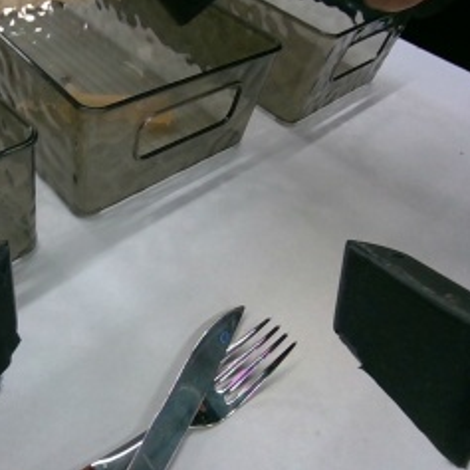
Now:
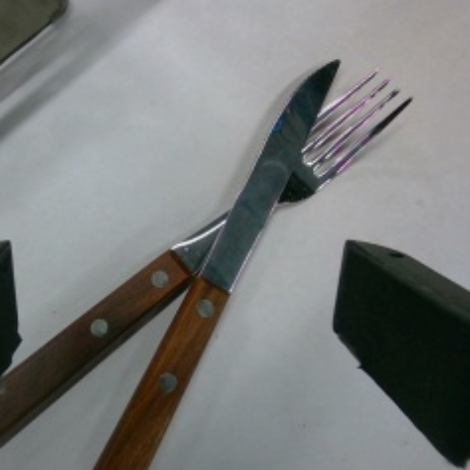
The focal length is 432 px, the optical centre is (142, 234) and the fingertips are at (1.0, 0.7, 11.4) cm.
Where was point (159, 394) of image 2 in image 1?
out of view
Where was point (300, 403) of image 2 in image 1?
out of view
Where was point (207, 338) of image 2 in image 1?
out of view
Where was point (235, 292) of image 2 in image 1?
out of view
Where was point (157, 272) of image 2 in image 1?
out of view
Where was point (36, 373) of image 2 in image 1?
out of view
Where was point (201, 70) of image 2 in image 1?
[135, 304]
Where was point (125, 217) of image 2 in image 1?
[53, 430]
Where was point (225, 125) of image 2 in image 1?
[150, 352]
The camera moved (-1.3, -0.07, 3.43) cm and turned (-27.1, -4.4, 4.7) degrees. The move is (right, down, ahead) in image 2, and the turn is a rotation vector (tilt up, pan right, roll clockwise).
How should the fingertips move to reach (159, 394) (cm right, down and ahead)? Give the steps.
Match in image 1: out of view, so can't triangulate
Depth by eye ≈ 14.4 cm
Right of the camera = (x - centre x) · depth / focal length = (159 - 142) · 14.4 / 432 = 0.6 cm
Down from the camera = (y - centre y) · depth / focal length = (394 - 234) · 14.4 / 432 = 5.3 cm
From the fingertips = (right, down, depth) - fingertips = (0.6, 5.3, 14.4) - (1.0, 0.7, 11.4) = (-0.4, 4.6, 3.0) cm
If I closed now, would that point be between the fingertips? no
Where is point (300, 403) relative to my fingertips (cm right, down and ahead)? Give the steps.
Match in image 1: out of view, so can't triangulate
Depth by eye ≈ 15.2 cm
Right of the camera = (x - centre x) · depth / focal length = (300 - 142) · 15.2 / 432 = 5.6 cm
Down from the camera = (y - centre y) · depth / focal length = (403 - 234) · 15.2 / 432 = 5.9 cm
From the fingertips = (right, down, depth) - fingertips = (5.6, 5.9, 15.2) - (1.0, 0.7, 11.4) = (4.6, 5.2, 3.8) cm
If I closed now, would that point be between the fingertips? no
